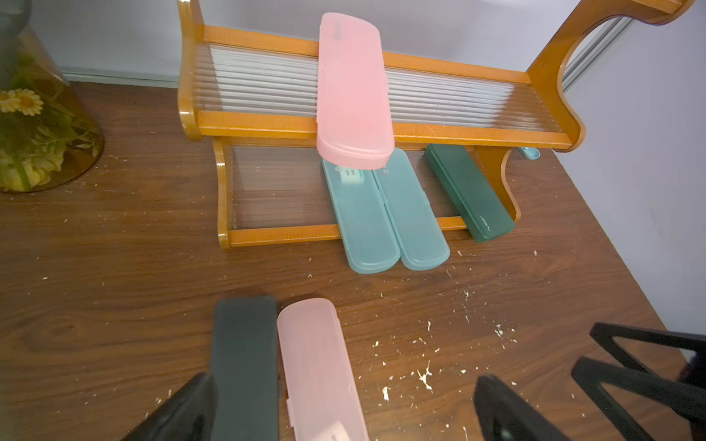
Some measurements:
- does the teal case at pixel column 415, row 225 fall within 7.6 in of gripper tips
(Y/N)
- N
- How far is the dark green case at pixel column 489, row 221 from where the fingertips are (inches)?
- Around 15.5 in
